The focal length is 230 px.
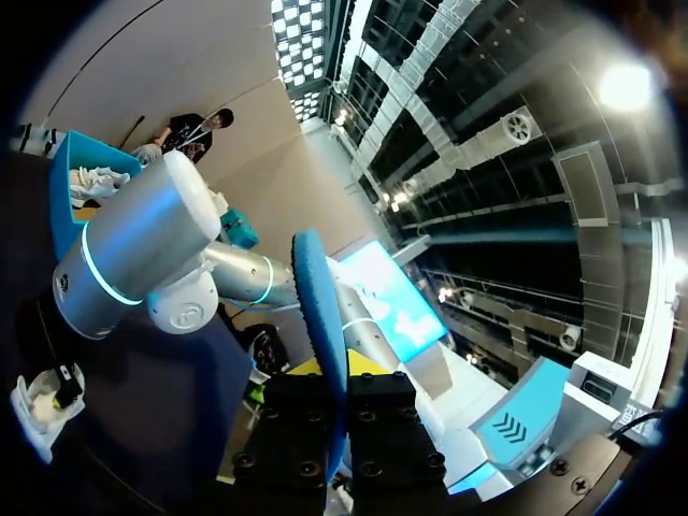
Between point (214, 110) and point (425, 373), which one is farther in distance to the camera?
point (425, 373)

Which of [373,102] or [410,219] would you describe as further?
[410,219]

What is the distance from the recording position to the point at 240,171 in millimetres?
2300

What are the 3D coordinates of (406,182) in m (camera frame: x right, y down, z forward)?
(1.766, -2.211, 5.733)

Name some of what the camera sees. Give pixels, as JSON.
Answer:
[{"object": "insole", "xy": [320, 312]}]

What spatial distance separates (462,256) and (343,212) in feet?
15.73

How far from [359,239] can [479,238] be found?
3.85 metres

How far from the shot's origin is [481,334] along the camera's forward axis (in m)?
6.07

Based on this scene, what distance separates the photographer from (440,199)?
546.6 centimetres

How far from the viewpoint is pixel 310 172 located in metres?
2.34

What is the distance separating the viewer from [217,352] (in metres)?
0.73

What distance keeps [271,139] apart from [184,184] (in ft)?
8.63

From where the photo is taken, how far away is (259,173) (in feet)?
7.58

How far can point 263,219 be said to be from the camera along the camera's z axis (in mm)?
2260

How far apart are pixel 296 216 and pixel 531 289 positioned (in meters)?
5.09

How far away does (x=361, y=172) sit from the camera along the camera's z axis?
7.26 metres

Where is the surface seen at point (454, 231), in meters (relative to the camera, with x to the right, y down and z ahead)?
(3.050, -0.867, 5.611)

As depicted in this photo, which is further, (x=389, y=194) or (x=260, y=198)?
(x=389, y=194)
